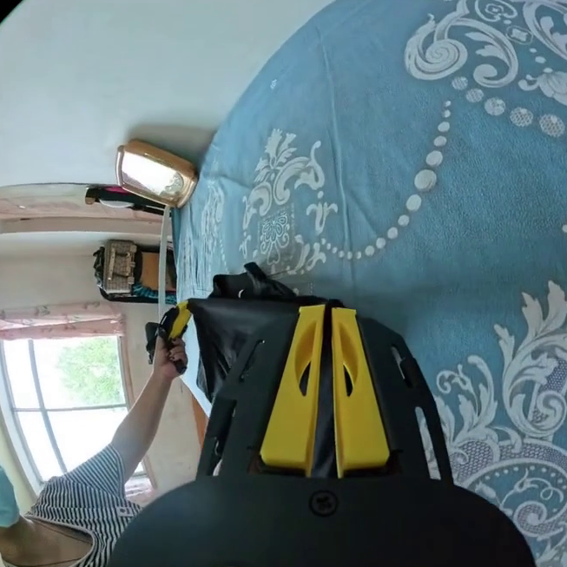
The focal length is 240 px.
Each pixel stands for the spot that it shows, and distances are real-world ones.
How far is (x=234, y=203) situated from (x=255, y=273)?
0.364m

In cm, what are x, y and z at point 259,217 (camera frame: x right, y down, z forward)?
(-6.7, -17.6, 64.7)

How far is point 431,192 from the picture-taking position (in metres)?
0.249

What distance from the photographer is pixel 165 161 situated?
1257 mm

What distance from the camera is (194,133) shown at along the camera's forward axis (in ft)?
3.847

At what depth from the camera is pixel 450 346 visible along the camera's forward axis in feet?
0.708

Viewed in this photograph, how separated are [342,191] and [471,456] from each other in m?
0.420

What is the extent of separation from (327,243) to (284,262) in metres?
0.139

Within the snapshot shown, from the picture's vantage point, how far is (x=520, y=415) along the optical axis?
13.5cm

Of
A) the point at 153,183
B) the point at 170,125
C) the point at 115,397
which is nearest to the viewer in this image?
the point at 170,125

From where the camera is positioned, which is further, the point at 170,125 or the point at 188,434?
the point at 188,434

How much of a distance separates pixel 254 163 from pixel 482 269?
67.3 cm

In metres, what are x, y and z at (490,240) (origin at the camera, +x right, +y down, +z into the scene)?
(0.204, -0.051, 0.186)

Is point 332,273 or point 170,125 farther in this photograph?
point 170,125

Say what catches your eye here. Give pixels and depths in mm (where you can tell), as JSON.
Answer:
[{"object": "black shirt", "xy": [231, 326]}, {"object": "blue bedspread", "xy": [513, 240], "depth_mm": 165}]

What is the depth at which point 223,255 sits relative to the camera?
891 mm

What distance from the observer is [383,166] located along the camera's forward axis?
31.5cm

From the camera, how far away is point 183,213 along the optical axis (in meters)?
1.715
